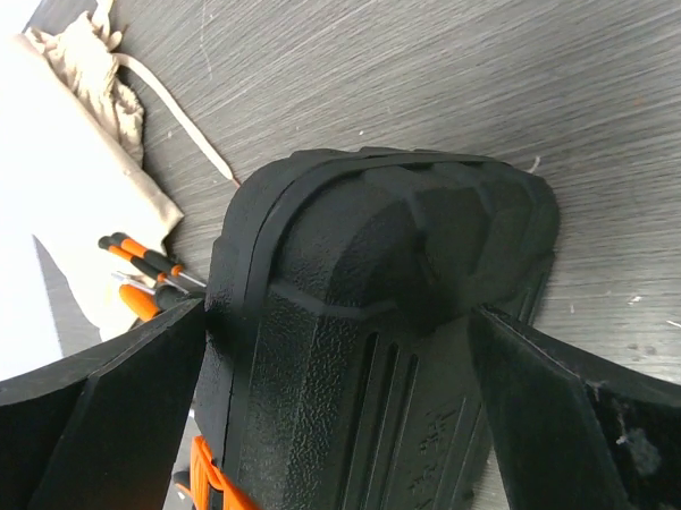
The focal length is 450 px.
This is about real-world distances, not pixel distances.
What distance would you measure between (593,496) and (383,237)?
69 millimetres

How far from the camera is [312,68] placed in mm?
281

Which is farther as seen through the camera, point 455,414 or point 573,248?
point 573,248

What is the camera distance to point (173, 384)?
0.390 ft

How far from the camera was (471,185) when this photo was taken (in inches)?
5.71

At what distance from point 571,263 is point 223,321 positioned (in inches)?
6.21

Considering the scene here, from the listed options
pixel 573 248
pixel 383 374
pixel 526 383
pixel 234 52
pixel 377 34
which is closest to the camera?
pixel 526 383

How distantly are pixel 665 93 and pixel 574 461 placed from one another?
159 mm

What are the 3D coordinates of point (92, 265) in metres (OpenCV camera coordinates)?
(-0.279, 0.012, 0.499)

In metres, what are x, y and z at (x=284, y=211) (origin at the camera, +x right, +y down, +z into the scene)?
(-0.015, -0.012, 0.122)

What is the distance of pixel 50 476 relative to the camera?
0.070m

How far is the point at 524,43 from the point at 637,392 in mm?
177

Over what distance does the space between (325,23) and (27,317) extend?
0.729 metres

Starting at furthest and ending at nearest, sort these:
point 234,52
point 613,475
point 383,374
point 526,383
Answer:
point 234,52
point 383,374
point 526,383
point 613,475

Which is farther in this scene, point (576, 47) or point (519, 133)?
point (519, 133)

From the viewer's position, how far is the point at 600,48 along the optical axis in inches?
7.13

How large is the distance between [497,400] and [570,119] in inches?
5.37

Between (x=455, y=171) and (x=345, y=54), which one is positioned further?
(x=345, y=54)

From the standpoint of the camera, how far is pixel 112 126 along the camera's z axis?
1.361 ft

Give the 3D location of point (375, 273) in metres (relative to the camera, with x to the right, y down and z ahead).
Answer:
(0.009, 0.005, 0.115)

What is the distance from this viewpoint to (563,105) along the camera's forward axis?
19.4 cm

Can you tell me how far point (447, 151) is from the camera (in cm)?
23.2

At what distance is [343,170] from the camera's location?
0.129 metres
